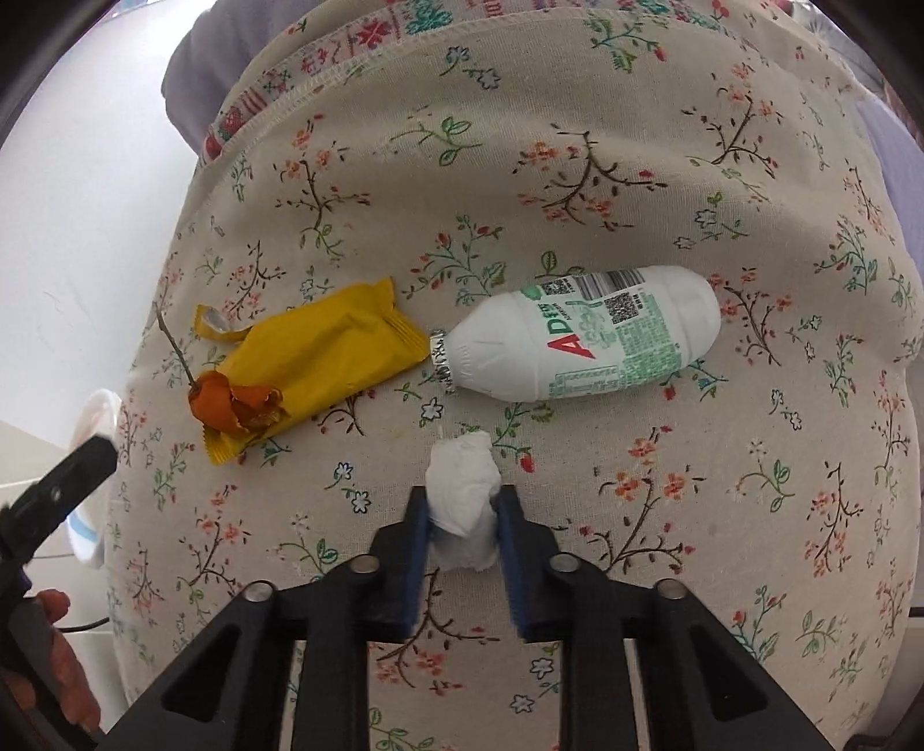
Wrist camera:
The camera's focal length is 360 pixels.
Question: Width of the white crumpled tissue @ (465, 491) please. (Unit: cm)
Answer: 1.9 centimetres

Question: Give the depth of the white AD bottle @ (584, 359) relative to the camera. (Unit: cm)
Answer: 11.8 centimetres

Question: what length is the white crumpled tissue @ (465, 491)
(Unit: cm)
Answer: 4.6 centimetres

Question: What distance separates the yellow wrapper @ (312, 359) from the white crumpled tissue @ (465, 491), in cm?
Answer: 9.2 centimetres

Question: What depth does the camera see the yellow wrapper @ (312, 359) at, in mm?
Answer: 148 millimetres

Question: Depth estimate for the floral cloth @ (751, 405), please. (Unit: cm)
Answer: 12.1 centimetres

